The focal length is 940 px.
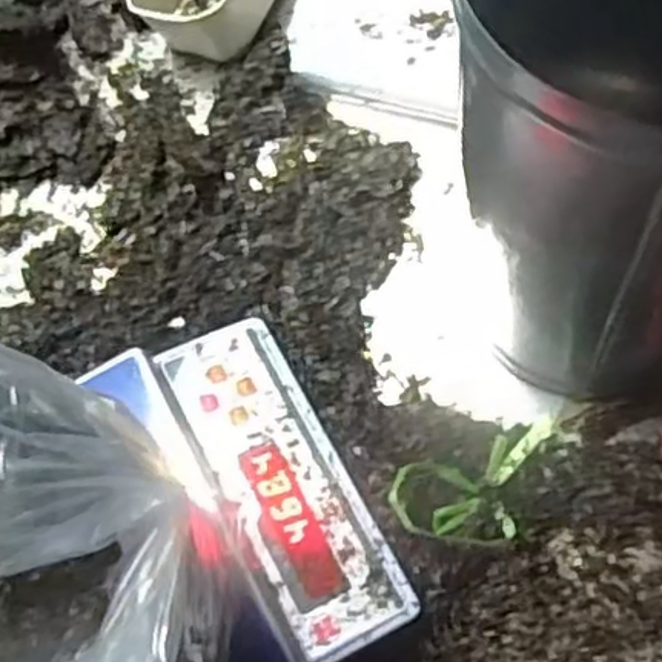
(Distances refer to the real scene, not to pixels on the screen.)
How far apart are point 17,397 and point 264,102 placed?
2.150 ft

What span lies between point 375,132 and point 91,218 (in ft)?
0.901

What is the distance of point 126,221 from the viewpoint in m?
0.879

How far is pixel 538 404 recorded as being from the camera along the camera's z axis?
76.8 centimetres

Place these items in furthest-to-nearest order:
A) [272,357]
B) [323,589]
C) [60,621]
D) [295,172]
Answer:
[295,172] → [272,357] → [323,589] → [60,621]

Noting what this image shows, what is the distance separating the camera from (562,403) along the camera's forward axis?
2.505 feet

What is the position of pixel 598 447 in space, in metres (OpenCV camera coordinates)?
(0.219, 0.095, 0.757)

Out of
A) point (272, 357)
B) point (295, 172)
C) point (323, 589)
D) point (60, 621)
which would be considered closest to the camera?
point (60, 621)

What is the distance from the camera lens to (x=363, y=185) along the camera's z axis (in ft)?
2.795

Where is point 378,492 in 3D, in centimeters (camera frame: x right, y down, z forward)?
(3.8, 12.7, 74.6)

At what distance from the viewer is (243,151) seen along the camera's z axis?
0.899 meters

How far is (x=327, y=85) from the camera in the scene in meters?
0.890

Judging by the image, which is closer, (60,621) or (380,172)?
(60,621)

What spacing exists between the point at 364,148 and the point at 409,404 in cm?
24.8

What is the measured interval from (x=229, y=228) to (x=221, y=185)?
0.155 feet

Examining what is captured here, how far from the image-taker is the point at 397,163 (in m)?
0.850

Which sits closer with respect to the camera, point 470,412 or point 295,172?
point 470,412

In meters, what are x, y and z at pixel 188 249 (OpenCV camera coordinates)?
(-0.125, -0.072, 0.847)

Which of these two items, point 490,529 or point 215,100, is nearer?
point 490,529

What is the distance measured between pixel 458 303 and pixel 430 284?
30 mm

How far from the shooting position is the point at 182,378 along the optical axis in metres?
0.756

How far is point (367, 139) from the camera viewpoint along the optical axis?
0.883 m

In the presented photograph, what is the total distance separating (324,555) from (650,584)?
25.5 cm
